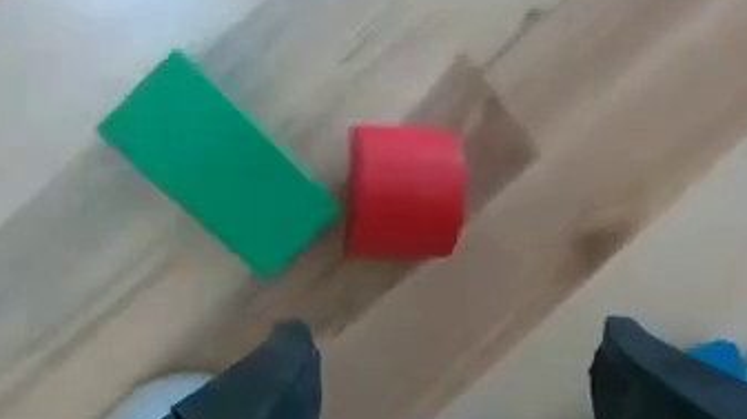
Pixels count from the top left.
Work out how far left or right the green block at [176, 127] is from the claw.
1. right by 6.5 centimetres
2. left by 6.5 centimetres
2
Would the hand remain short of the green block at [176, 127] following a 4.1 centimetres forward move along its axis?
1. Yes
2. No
1
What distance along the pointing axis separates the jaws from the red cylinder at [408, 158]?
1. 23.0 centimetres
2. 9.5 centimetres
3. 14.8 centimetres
2
